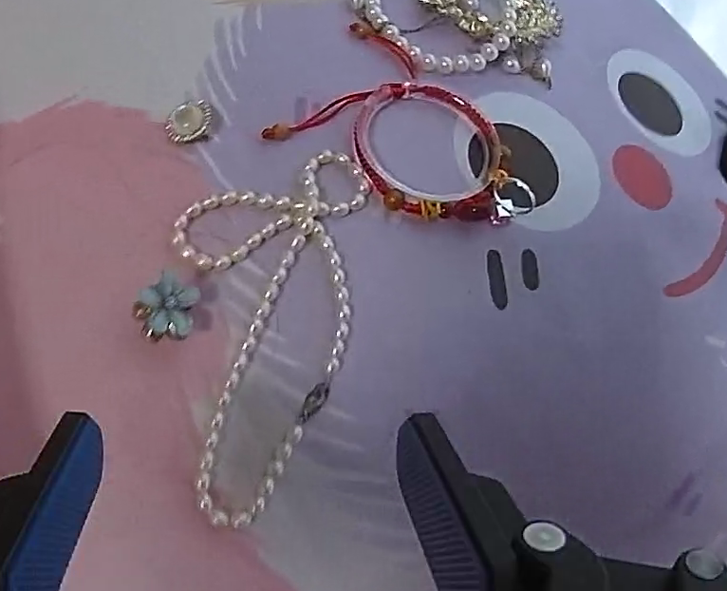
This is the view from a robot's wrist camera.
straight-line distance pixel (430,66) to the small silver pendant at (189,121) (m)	0.105
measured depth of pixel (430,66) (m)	0.236
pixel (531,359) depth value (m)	0.198
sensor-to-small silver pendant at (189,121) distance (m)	0.207
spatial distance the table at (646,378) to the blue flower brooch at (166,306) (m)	0.175
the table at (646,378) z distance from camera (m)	0.203
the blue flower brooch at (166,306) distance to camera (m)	0.176
